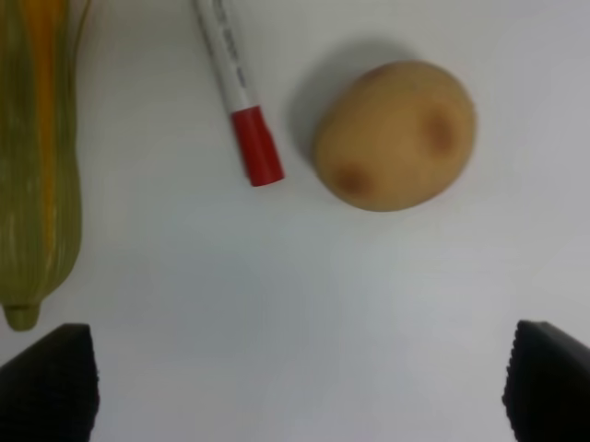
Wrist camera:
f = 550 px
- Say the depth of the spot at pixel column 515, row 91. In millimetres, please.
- Approximately 284 mm.
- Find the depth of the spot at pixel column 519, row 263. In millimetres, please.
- Approximately 305 mm.
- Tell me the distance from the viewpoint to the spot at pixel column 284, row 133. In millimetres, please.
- Approximately 281 mm.
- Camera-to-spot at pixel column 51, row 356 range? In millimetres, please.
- Approximately 98 mm.
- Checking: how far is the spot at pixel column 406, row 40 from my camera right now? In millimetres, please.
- Approximately 275 mm.
